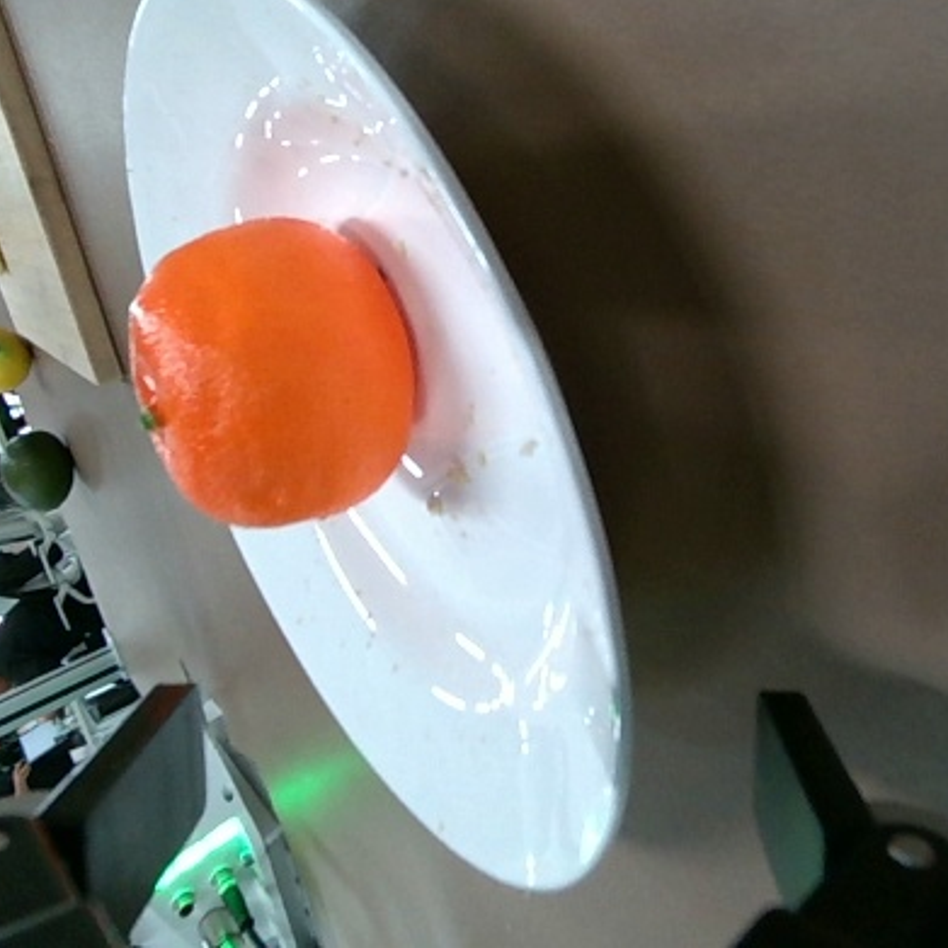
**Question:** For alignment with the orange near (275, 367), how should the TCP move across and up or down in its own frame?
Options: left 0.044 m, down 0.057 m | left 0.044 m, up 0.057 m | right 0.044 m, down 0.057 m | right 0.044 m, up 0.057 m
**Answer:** left 0.044 m, up 0.057 m

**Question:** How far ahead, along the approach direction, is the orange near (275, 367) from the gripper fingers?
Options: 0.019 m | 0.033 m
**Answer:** 0.033 m

